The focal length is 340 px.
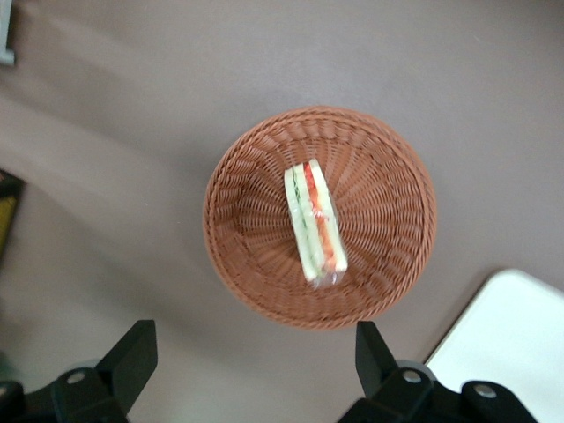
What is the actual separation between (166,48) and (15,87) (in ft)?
0.708

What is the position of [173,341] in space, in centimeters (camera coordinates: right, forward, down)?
(-17.9, 54.9, 20.2)

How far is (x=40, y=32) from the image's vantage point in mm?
441

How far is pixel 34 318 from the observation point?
0.550 meters

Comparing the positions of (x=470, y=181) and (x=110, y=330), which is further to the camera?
(x=110, y=330)

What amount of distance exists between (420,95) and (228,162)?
0.855 feet

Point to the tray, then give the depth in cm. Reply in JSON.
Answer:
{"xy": [520, 348], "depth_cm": 51.9}

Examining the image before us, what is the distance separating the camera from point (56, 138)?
0.474 metres

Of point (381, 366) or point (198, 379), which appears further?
point (198, 379)

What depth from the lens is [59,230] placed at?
509 millimetres

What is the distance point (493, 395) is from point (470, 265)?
454mm

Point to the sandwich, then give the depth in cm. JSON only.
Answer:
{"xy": [315, 220], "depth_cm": 39.3}

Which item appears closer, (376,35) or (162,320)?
(376,35)

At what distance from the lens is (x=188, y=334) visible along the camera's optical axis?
54.4 centimetres

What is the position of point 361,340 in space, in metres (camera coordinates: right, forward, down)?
(0.031, 0.135, 0.049)

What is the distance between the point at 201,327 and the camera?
21.26 inches

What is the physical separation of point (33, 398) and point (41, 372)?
61.6 cm

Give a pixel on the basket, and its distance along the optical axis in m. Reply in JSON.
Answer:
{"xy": [236, 256], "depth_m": 0.476}

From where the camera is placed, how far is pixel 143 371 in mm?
136

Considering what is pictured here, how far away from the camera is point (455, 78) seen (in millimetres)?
431
